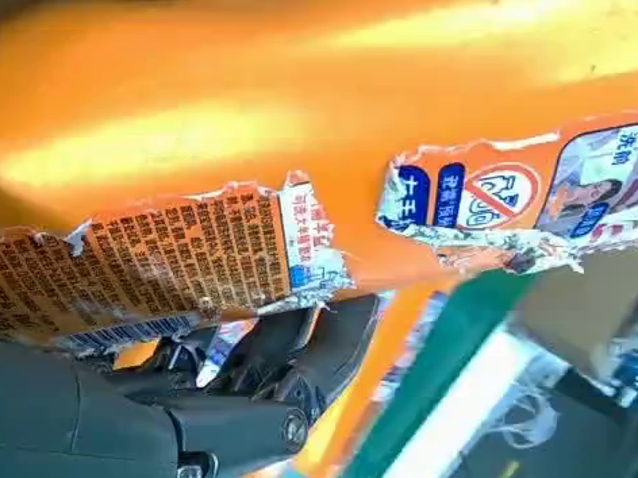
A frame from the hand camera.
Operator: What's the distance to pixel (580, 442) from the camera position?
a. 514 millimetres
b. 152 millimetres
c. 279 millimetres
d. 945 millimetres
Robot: d
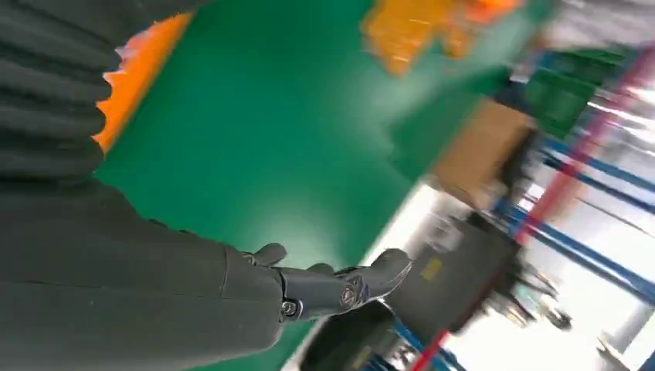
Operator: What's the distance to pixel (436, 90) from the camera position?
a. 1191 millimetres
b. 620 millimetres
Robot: b
